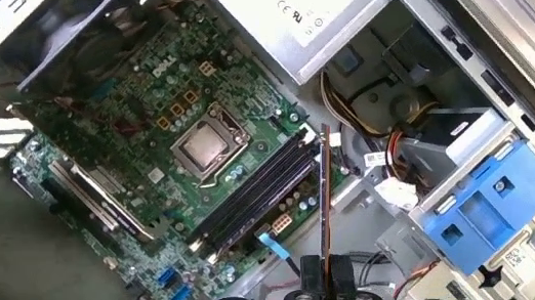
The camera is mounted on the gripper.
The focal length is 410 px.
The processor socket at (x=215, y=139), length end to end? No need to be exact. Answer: 0.07 metres
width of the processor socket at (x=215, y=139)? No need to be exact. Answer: 0.05 metres
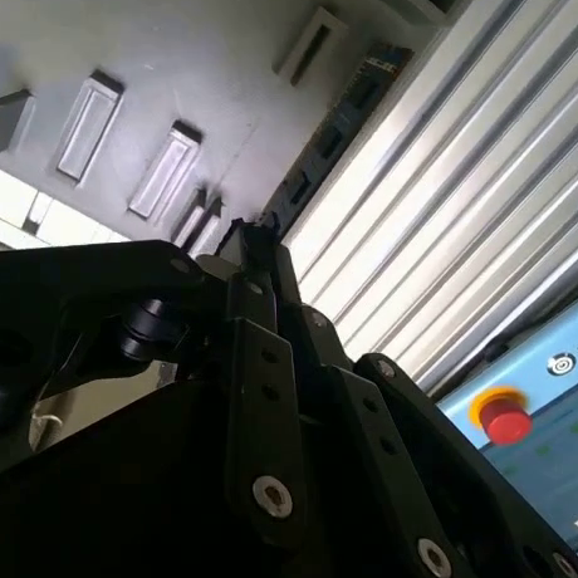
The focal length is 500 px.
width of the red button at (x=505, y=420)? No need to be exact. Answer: 0.03 metres
